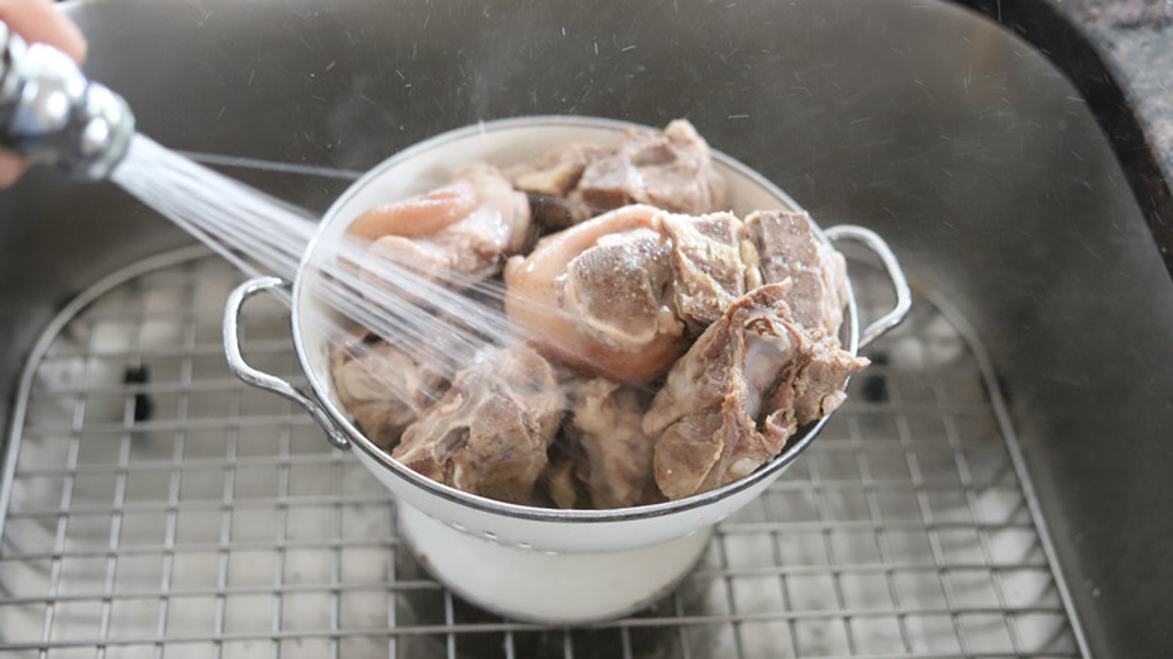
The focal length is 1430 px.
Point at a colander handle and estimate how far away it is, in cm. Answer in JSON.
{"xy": [260, 375], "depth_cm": 57.6}
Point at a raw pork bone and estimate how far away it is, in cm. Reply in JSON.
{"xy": [743, 394], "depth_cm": 54.1}
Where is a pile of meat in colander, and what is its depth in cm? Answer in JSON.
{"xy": [606, 328], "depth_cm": 56.5}
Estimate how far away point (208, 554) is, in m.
0.664
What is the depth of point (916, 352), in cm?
75.8
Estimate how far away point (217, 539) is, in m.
0.670
